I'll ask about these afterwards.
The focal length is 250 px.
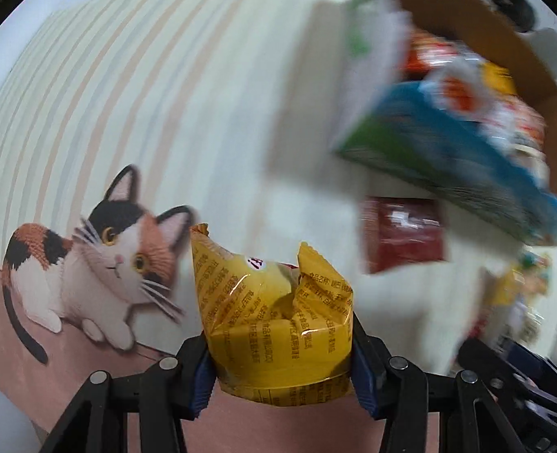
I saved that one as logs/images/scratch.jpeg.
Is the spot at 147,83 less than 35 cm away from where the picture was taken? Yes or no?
Yes.
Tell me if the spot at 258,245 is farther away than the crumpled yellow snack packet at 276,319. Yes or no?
Yes.
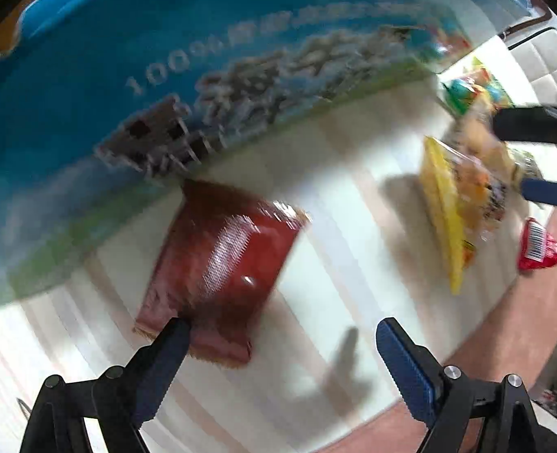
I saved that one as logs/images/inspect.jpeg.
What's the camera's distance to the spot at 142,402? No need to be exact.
~6 cm.
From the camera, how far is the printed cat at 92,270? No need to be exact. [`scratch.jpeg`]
~18 cm.
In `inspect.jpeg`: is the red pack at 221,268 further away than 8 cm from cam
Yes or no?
Yes.
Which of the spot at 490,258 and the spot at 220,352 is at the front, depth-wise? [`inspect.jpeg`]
The spot at 220,352.
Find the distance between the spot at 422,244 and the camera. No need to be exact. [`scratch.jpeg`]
~20 cm.
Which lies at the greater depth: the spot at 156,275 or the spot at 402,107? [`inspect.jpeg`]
The spot at 402,107.
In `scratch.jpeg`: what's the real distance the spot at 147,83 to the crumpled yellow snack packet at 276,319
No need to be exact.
~24 cm.
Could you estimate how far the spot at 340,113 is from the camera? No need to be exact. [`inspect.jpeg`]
~14 cm.
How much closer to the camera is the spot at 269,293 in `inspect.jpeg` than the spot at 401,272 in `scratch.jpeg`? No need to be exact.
8 cm.
